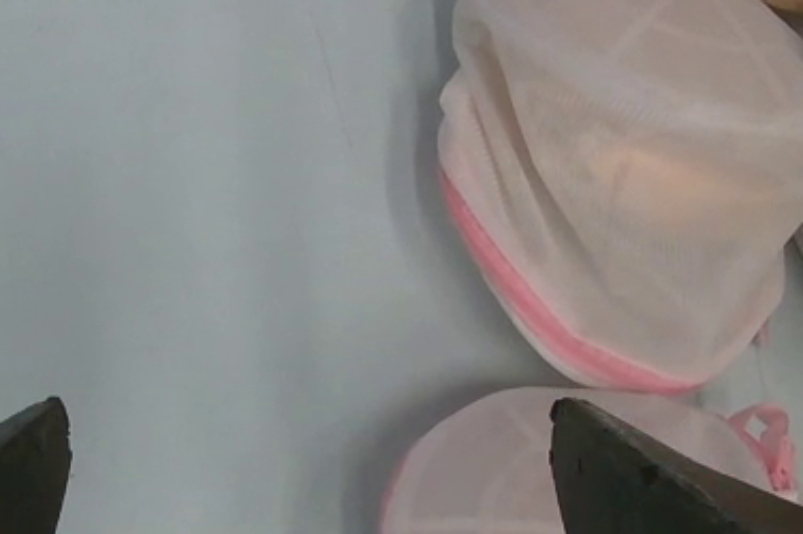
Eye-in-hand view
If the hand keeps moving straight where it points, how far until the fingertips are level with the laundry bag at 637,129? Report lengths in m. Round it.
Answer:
0.17m from the fingertips.
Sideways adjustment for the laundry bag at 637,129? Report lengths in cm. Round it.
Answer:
It comes to 12cm right.
